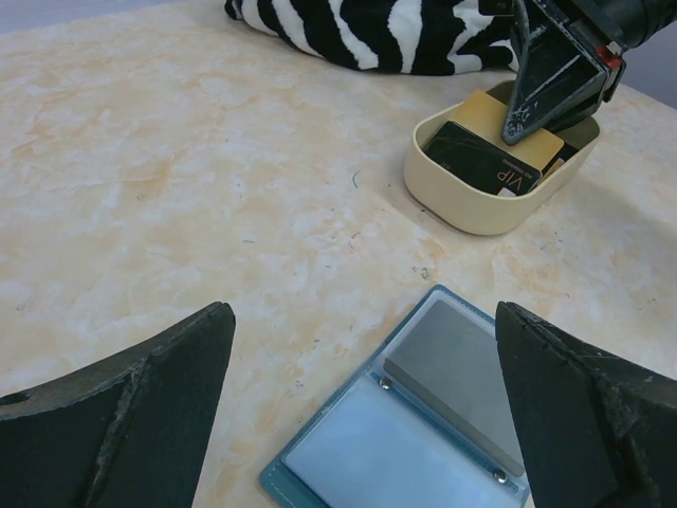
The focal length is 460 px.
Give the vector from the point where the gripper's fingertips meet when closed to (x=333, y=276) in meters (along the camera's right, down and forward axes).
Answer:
(-0.010, -0.005, 0.144)

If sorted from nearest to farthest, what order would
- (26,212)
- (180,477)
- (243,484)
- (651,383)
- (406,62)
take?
1. (651,383)
2. (180,477)
3. (243,484)
4. (26,212)
5. (406,62)

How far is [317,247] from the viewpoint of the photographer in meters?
0.308

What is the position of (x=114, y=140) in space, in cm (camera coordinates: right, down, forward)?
(-16.9, -8.6, 35.2)

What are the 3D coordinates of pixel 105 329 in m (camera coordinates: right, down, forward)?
(-0.125, 0.040, 0.250)

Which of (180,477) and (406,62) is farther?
(406,62)

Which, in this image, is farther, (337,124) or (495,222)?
(337,124)

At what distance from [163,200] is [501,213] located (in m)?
0.233

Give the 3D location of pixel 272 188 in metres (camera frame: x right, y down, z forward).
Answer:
(-0.048, -0.048, 0.339)

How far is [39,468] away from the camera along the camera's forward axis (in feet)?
0.210

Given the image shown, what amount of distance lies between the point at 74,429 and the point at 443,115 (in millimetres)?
342

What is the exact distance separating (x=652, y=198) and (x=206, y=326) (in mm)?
426

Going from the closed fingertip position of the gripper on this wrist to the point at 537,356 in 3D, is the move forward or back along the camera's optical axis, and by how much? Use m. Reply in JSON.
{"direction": "back", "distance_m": 0.040}

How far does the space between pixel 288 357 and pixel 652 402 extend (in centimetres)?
20.2

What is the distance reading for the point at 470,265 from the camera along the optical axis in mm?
315

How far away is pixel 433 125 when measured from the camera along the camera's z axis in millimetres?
355

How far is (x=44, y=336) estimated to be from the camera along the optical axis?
243mm

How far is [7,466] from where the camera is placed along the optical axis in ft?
0.193

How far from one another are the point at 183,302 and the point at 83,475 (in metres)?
0.200

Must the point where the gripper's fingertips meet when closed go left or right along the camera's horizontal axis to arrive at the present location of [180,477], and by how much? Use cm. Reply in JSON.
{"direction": "left", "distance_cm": 4.5}

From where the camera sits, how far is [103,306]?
0.851ft

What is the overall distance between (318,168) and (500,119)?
151mm

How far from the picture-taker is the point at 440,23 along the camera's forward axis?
0.487m

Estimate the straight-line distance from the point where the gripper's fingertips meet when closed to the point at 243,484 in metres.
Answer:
0.115

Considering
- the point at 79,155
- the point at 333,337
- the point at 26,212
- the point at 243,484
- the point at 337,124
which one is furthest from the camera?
the point at 337,124

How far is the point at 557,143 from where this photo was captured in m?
0.340

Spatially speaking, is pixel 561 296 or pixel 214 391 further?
pixel 561 296
